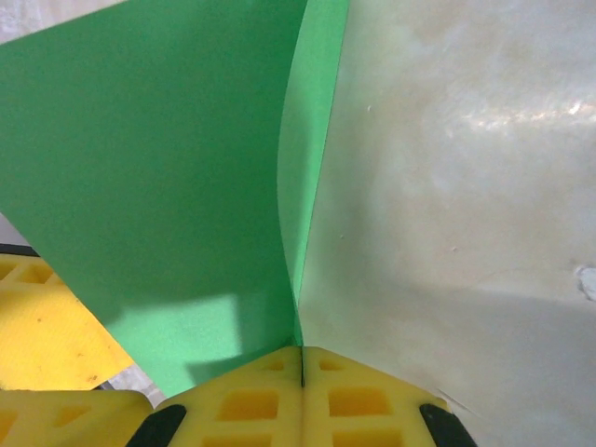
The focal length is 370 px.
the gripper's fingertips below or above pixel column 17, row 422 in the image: above
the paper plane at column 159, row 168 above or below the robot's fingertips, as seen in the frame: above
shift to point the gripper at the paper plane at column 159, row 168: 3.3 centimeters to the left, 4.7 centimeters up
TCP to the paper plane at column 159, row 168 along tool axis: 1.6 centimeters
